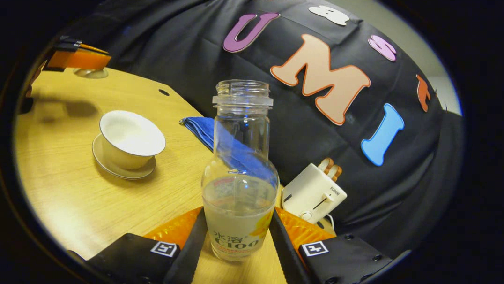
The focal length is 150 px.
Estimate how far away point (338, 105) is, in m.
0.457
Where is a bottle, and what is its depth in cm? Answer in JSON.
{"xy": [240, 180], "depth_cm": 9.6}
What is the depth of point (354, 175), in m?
0.460
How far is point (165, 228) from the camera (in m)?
0.088
